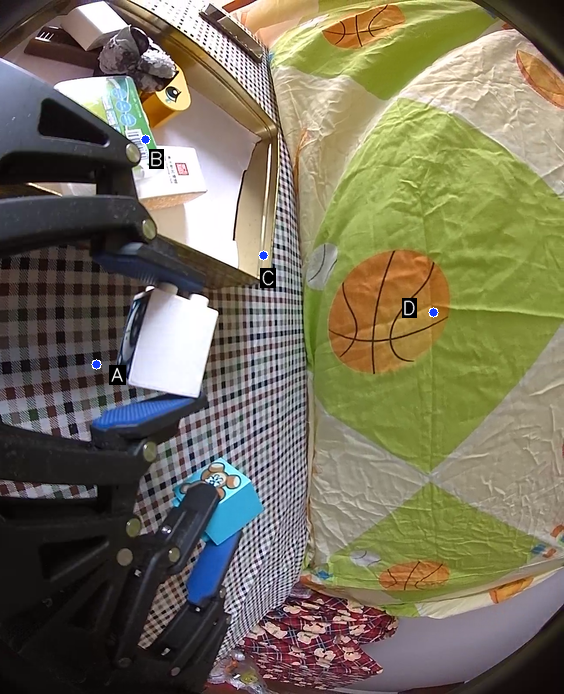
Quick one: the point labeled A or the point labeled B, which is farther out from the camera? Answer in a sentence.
It's the point labeled A.
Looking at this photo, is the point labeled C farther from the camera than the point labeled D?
No.
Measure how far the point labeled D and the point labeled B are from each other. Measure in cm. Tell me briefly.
Just about 31.7 cm.
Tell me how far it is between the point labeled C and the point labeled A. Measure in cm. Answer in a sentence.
That's roughly 15.9 cm.
